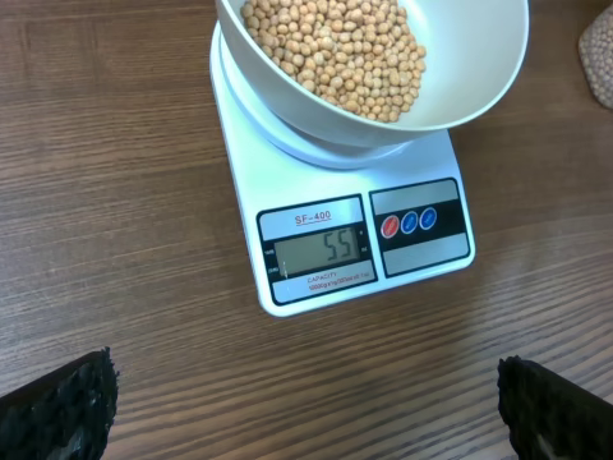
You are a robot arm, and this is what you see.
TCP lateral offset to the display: Right 0.8 centimetres.
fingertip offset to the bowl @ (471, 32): Right 9.2 centimetres / up 7.0 centimetres / forward 20.0 centimetres.
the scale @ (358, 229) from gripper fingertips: 16.7 centimetres.
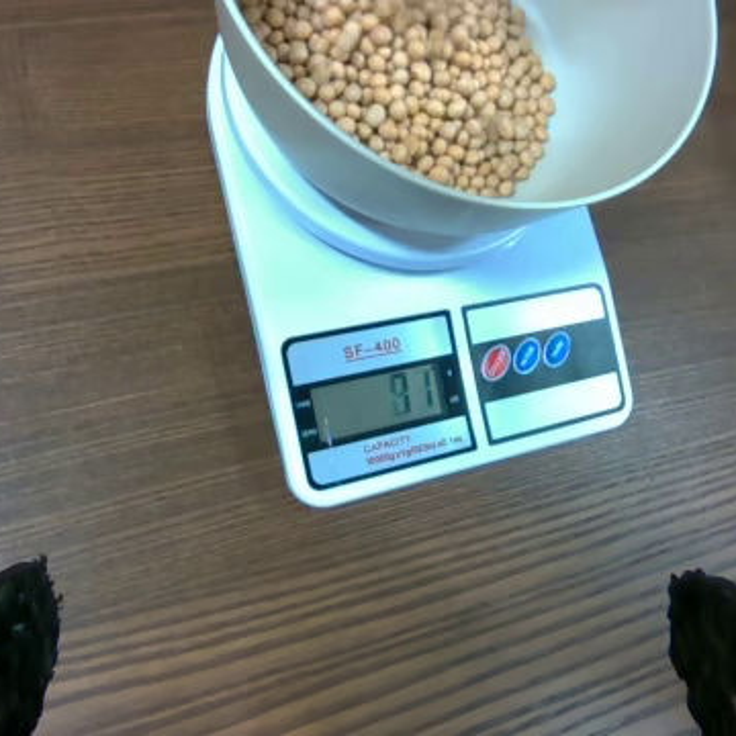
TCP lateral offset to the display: Left 0.5 centimetres.
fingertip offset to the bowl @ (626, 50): Right 9.2 centimetres / up 7.1 centimetres / forward 20.2 centimetres.
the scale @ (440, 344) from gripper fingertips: 17.0 centimetres.
